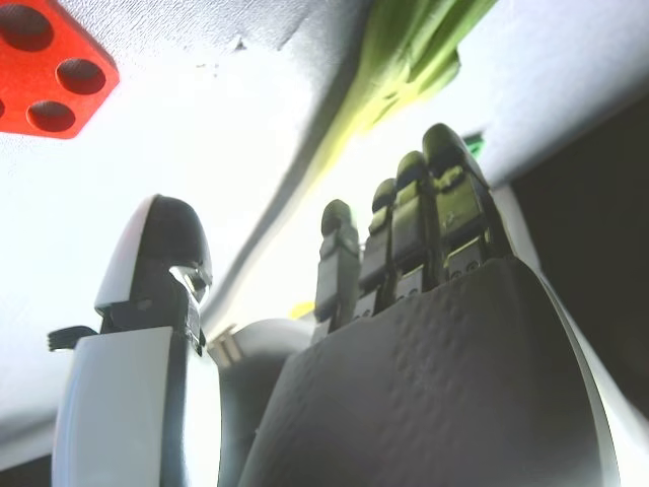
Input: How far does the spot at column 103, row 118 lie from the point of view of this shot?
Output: 12.2 centimetres.
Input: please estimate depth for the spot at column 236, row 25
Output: 11.6 centimetres.
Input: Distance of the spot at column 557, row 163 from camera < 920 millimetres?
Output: Yes.
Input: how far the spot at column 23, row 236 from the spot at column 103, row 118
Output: 8.1 centimetres.
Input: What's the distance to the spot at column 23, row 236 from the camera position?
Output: 15.2 centimetres.
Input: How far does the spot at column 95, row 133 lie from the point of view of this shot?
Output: 12.6 centimetres.
